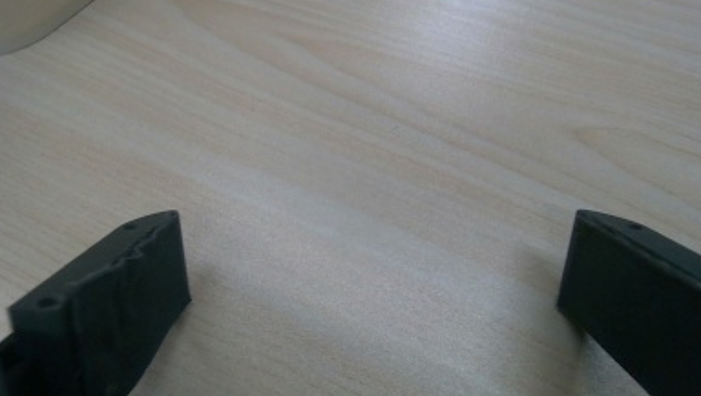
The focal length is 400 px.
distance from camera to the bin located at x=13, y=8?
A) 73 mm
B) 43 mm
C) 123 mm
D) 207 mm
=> C) 123 mm
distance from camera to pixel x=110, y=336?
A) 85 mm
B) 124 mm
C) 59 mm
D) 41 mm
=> C) 59 mm
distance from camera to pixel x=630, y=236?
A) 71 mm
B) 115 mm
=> A) 71 mm
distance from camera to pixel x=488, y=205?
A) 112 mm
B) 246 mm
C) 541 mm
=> A) 112 mm
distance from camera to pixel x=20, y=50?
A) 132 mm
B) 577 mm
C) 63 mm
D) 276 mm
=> A) 132 mm
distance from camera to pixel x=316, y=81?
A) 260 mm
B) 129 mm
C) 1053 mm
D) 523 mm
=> B) 129 mm
